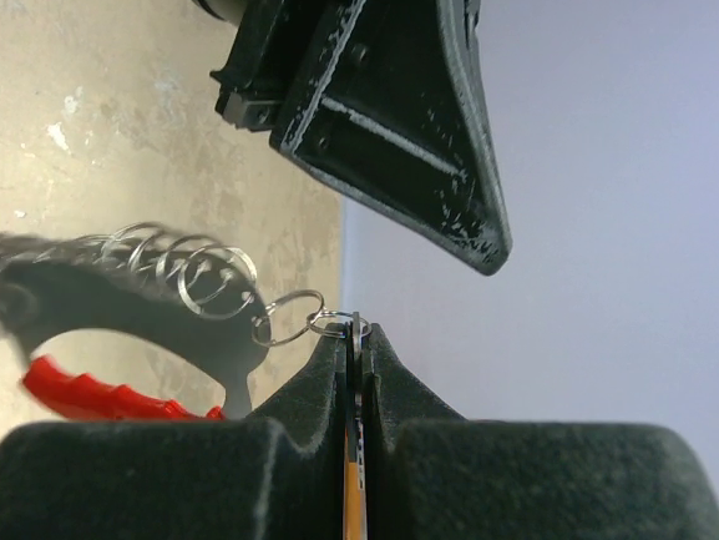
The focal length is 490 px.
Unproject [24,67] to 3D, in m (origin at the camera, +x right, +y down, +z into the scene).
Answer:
(-0.315, -0.190, 0.457)

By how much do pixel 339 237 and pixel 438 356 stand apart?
26.0 cm

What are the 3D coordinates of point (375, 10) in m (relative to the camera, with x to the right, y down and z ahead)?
(0.005, -0.072, 0.137)

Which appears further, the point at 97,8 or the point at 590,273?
the point at 590,273

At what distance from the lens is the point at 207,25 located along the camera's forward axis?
639 millimetres

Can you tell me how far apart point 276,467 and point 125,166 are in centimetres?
57.2

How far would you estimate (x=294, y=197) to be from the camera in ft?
2.466

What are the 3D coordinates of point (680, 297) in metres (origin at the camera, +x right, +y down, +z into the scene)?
(0.388, 0.033, 0.584)

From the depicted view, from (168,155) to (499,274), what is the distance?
471 millimetres

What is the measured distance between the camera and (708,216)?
0.581 metres

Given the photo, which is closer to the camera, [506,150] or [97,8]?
[97,8]

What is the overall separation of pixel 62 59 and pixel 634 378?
0.732 meters

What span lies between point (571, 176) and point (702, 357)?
279mm

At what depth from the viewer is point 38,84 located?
46.6 cm

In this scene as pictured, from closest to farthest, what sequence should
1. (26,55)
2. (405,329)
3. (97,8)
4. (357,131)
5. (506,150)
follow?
(357,131) < (26,55) < (97,8) < (506,150) < (405,329)

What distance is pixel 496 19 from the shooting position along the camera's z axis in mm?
775

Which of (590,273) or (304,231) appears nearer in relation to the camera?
(590,273)

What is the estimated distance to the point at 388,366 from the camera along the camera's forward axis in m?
0.105

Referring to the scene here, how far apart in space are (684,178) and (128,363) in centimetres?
68.8

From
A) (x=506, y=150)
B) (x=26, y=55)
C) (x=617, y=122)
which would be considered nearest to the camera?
(x=26, y=55)

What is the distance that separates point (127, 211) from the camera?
53.2 centimetres

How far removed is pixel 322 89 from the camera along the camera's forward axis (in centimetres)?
14.6

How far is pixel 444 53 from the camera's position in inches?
5.32
